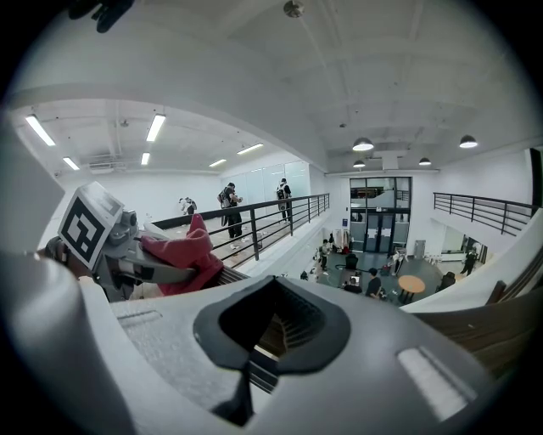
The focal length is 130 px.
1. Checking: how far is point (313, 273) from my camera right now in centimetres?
455 centimeters
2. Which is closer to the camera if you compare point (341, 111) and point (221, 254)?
Point (221, 254)
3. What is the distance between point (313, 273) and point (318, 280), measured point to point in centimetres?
81 centimeters
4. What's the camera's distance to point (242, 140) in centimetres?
487 centimeters
